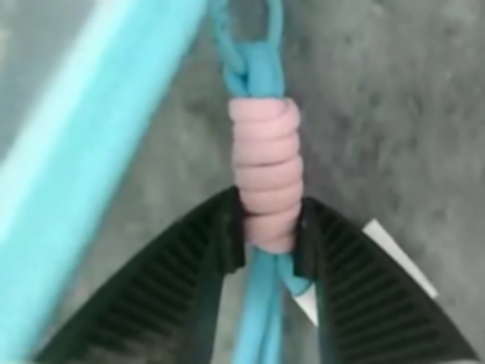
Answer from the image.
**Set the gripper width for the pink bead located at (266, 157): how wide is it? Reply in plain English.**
I'd estimate 0.6in.

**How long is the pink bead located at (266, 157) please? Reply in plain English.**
Probably 1.4in.

